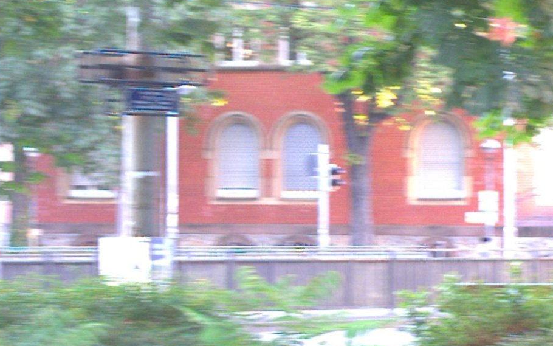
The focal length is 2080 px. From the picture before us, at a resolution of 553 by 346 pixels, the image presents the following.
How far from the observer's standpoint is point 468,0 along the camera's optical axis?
11346mm

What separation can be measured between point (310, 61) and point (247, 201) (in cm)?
470

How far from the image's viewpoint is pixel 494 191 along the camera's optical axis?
6115 centimetres

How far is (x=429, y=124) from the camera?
58545mm

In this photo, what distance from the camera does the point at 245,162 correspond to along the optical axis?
64.3 metres

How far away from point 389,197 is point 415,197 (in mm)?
792

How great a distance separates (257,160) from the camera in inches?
2530

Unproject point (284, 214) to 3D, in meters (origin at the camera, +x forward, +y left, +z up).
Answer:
(63.78, -0.24, -1.27)

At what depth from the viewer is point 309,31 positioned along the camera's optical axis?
57.9 metres

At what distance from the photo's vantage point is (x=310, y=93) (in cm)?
6358

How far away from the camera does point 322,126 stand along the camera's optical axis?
6372 cm

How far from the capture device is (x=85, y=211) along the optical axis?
6470 cm

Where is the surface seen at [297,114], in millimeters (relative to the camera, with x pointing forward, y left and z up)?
(63757, -636, 1796)

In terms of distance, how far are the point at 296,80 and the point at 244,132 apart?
2.34 meters

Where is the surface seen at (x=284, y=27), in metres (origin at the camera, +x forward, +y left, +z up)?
(58.75, -0.23, 4.06)

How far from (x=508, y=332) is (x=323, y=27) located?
43.5 meters

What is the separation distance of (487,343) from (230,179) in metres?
48.7
